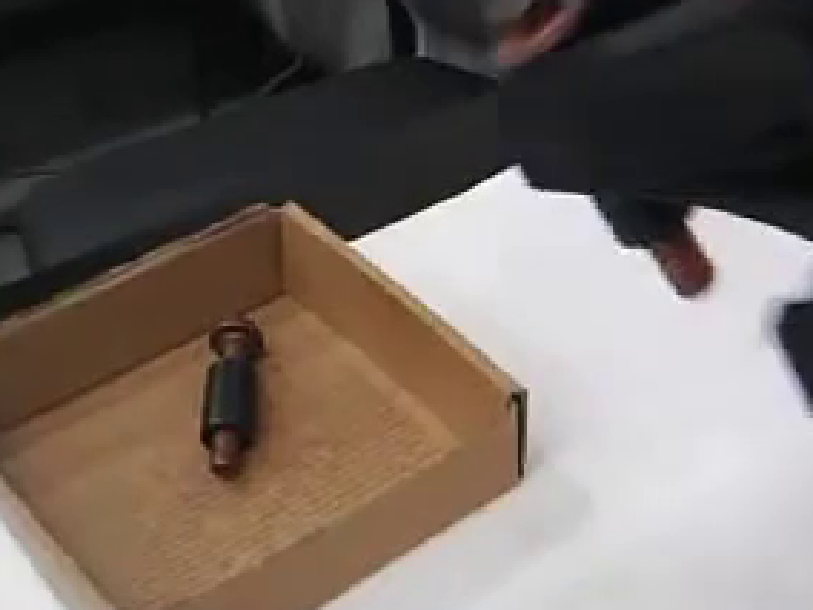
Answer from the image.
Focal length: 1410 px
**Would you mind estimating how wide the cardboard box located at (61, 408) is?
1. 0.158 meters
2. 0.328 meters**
1

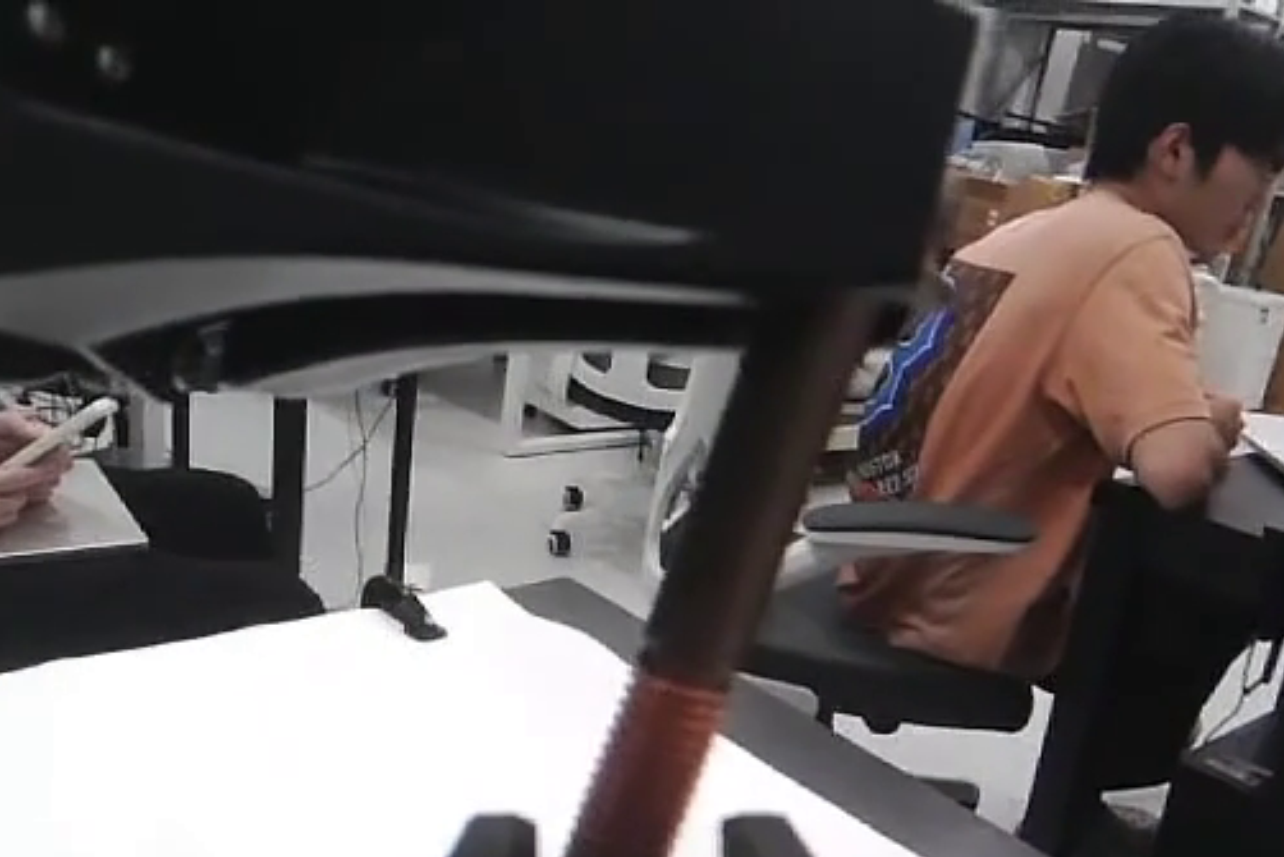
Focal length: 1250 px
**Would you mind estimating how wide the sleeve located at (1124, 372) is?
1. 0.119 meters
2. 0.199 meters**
2

